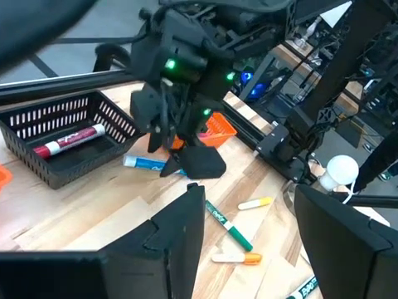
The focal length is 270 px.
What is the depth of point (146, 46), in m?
0.282
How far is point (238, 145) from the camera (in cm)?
63.3
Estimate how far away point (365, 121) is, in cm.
343.9
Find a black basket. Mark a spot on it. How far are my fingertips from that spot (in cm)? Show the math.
Where the fingertips would meet: at (253, 199), depth ≈ 11.0 cm
Black basket: at (60, 136), depth ≈ 39.3 cm
Forward = object depth − fingertip depth = 39.3 − 11.0 = 28.3 cm
Right of the fingertips ≈ -25.8 cm
Down from the fingertips ≈ -4.2 cm
Straight-line distance = √(forward² + right² + down²) = √(28.3² + (-25.8)² + (-4.2)²) = 38.5 cm
